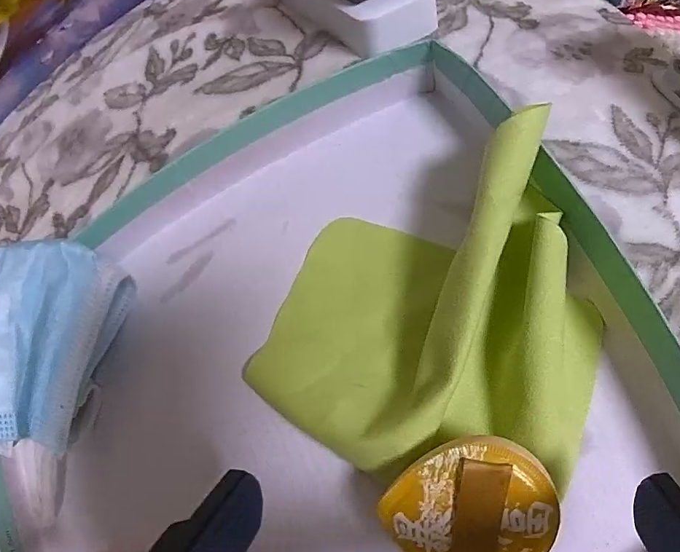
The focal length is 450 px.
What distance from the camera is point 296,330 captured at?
162mm

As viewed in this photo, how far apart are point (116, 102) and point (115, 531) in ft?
0.85

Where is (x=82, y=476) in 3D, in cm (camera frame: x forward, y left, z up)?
(17.0, 12.6, -8.4)

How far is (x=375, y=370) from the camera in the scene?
0.15 meters

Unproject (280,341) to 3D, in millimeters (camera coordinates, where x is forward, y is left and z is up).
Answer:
(162, 22, -23)

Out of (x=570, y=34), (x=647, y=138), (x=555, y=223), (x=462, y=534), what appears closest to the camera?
(x=462, y=534)

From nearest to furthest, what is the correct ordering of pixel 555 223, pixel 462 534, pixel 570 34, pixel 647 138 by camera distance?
pixel 462 534 → pixel 555 223 → pixel 647 138 → pixel 570 34

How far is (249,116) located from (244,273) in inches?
2.55

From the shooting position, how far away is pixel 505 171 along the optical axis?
5.06 inches

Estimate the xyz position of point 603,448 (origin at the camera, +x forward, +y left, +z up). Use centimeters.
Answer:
(12.0, -8.5, -5.6)

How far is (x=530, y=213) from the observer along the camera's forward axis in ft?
0.45

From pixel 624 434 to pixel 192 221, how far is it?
19.6 cm

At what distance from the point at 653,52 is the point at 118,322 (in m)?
0.30

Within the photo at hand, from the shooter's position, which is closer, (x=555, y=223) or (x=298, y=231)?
(x=555, y=223)

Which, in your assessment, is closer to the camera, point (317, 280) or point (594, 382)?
point (594, 382)

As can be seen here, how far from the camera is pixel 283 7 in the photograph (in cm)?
26.0

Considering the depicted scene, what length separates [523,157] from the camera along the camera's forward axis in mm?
129

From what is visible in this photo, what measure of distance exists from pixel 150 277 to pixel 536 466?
0.17 meters

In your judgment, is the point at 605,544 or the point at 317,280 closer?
the point at 605,544

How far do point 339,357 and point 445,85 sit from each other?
0.12 metres

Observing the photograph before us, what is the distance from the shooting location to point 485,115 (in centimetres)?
16.5

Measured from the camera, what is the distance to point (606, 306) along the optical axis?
13.1cm

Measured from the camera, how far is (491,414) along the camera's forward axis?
0.13 meters
